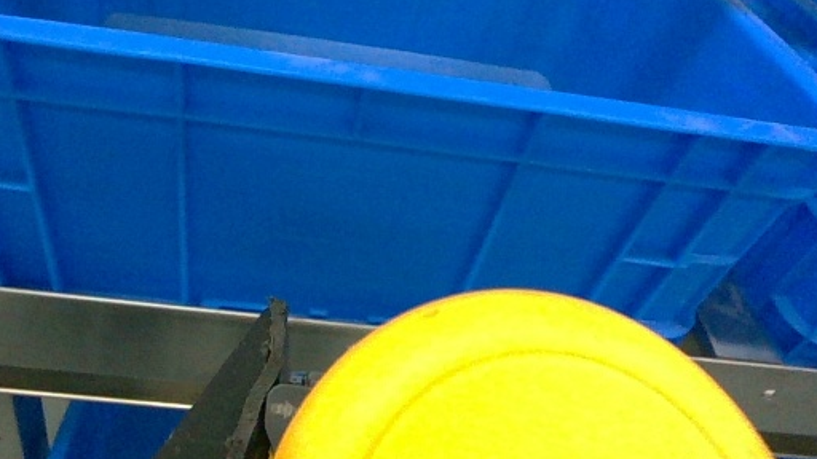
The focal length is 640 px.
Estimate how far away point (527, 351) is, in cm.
7.2
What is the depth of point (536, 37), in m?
0.557
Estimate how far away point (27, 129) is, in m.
0.254
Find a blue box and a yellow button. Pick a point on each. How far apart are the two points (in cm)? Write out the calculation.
Blue box: pixel (299, 69), depth ~ 22.6 cm
Yellow button: pixel (520, 443), depth ~ 6.7 cm
Offset across the image ~ 7.6 cm
Depth offset = 22.6 - 6.7 = 15.9 cm
Distance = sqrt(offset across the image**2 + depth offset**2) = sqrt(7.6**2 + 15.9**2) = 17.6 cm
